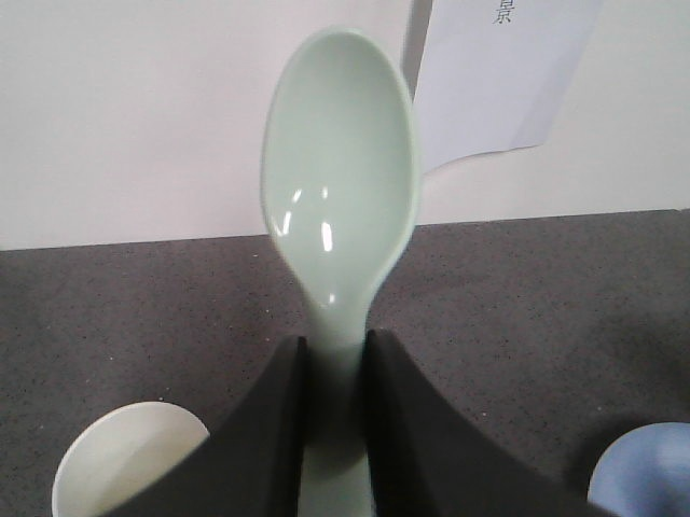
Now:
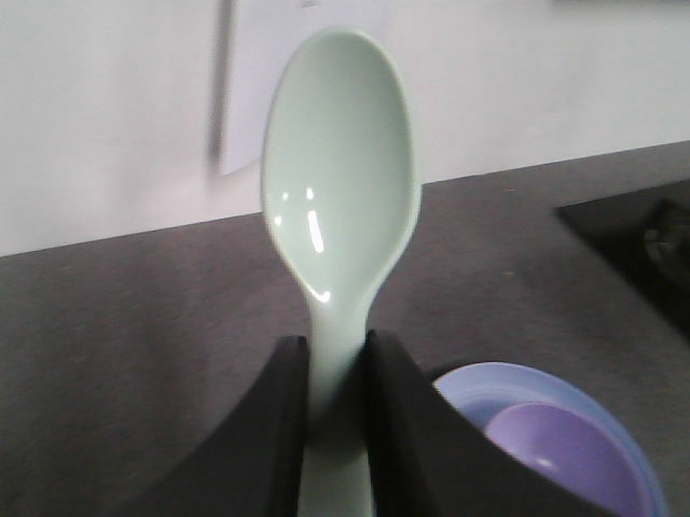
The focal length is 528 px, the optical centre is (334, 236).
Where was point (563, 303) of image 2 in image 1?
out of view
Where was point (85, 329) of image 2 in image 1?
[259, 317]
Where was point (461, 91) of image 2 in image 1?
[664, 119]
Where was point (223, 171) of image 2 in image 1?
hidden
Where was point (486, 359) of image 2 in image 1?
[668, 420]
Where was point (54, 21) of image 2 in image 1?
[272, 36]
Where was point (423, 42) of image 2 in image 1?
[627, 65]
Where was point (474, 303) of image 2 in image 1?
[657, 355]
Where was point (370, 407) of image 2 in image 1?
on the gripper
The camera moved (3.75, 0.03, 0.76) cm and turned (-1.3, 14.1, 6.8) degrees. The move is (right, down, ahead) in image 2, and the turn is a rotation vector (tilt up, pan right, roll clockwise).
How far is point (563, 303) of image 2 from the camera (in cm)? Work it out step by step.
Match in image 1: out of view, so can't triangulate
Estimated depth ≈ 61.5 cm
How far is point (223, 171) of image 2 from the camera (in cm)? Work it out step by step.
Match in image 1: hidden, so can't triangulate
Estimated depth ≈ 51.2 cm
